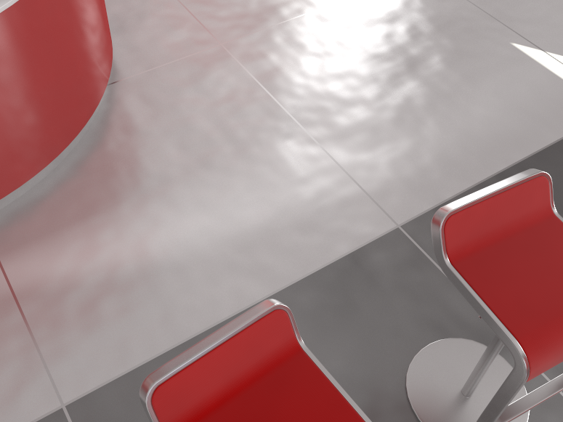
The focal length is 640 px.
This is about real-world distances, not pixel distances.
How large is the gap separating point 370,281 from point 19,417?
54.0 inches

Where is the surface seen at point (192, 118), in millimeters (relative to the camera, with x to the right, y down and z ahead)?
(-437, -458, 3146)

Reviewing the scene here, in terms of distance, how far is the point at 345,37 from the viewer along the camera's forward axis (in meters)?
3.62

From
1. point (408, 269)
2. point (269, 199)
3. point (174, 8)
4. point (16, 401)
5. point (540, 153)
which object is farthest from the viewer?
point (174, 8)

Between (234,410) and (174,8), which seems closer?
(234,410)

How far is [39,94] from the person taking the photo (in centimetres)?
254

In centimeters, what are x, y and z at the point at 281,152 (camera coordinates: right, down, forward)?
(0, -27, 302)

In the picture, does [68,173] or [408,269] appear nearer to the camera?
[408,269]

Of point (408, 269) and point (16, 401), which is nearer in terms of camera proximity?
point (16, 401)

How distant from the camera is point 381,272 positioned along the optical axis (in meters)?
2.62

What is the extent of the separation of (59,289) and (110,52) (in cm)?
133

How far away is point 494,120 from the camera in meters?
3.23

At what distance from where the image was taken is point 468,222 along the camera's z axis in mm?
1752

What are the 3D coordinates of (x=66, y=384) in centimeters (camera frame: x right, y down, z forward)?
(-75, 61, 225)

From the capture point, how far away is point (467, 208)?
1737 mm

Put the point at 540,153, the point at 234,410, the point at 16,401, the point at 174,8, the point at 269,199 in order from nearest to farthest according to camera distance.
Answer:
1. the point at 234,410
2. the point at 16,401
3. the point at 269,199
4. the point at 540,153
5. the point at 174,8

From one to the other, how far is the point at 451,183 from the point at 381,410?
45.3 inches

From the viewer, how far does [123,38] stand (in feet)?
11.6

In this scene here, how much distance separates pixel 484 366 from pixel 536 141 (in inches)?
56.9

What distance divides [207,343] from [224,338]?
4 centimetres

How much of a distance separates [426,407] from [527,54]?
2.21 metres

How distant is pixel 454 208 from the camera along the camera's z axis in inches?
67.8

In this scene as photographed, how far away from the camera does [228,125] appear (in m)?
3.13
